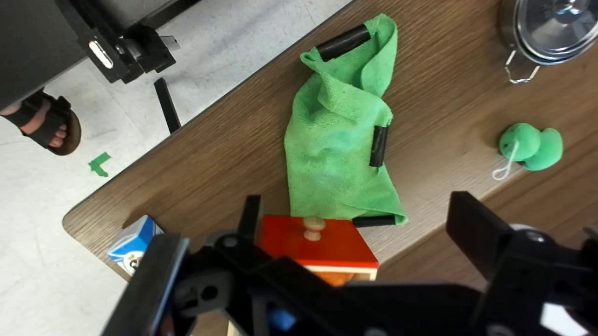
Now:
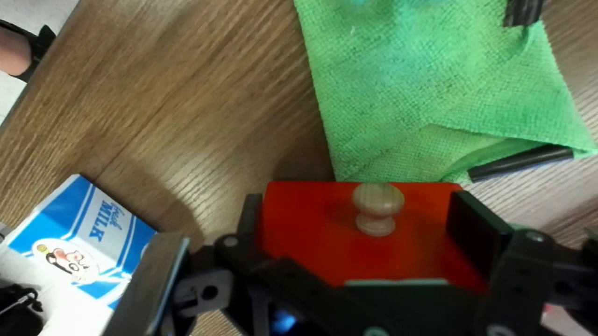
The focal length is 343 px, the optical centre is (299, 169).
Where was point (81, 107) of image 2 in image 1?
[161, 178]
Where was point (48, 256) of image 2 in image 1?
[132, 262]
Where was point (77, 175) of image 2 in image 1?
[146, 215]
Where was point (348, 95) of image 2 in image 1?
[303, 186]
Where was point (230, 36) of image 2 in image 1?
[251, 154]
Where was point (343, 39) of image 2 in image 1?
[304, 165]
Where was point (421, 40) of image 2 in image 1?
[336, 168]
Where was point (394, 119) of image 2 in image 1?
[323, 199]
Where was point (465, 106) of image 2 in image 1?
[354, 196]
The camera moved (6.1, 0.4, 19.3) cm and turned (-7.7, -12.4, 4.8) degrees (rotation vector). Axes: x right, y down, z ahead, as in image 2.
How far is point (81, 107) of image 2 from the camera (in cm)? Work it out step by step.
Match in image 1: (161, 178)
Lens distortion: small
With the camera's turn undone = (161, 178) rotated by (7.7, 12.4, -4.8) degrees = (240, 140)
Shift in x = 240 - 81 = 159 px
Pixels from centre = 240 - 299 = -59 px
Depth = (focal length * move right - pixels from centre * move ahead) / shift = (343 * 6.1 - (-59) * 19.3) / 159 = (2092.3 - (-1138.7)) / 159 = 3231 / 159 = 20.3 cm
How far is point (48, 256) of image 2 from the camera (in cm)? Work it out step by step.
Match in image 1: (132, 262)
Lens distortion: small
With the camera's turn undone = (132, 262) rotated by (7.7, 12.4, -4.8) degrees = (225, 218)
Shift in x = 225 - 48 = 177 px
Pixels from centre = 225 - 299 = -74 px
Depth = (focal length * move right - pixels from centre * move ahead) / shift = (343 * 6.1 - (-74) * 19.3) / 177 = (2092.3 - (-1428.2)) / 177 = 3520.5 / 177 = 19.9 cm
